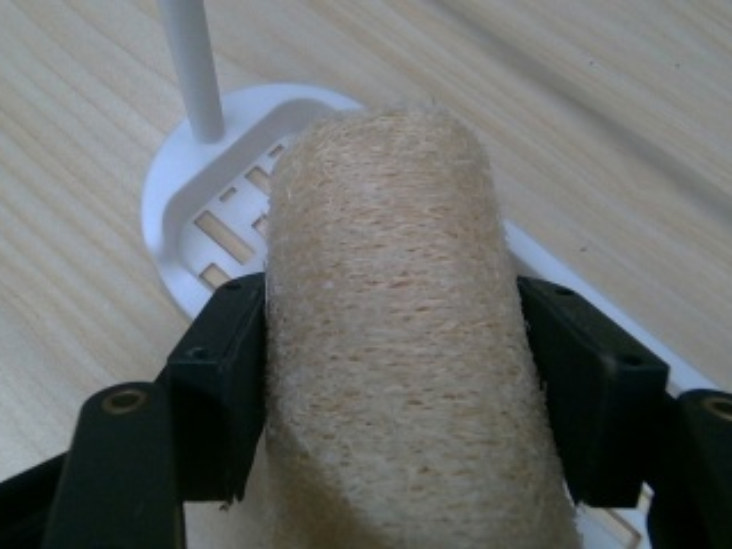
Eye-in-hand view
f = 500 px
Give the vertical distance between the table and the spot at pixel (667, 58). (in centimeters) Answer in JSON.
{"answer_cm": 0.0}
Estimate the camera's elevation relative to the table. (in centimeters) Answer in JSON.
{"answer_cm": 12.0}
